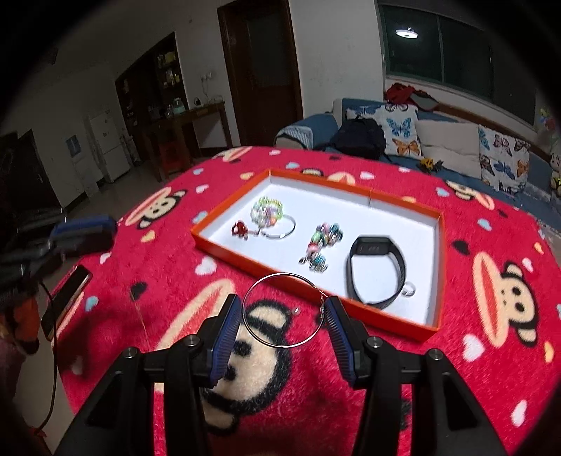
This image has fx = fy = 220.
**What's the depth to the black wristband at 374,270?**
22.6 centimetres

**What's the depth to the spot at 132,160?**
348.8 centimetres

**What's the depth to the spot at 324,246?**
26.0 centimetres

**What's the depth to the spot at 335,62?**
138.7 centimetres

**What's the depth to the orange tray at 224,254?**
24.6 centimetres

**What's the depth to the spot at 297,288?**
20.3 centimetres

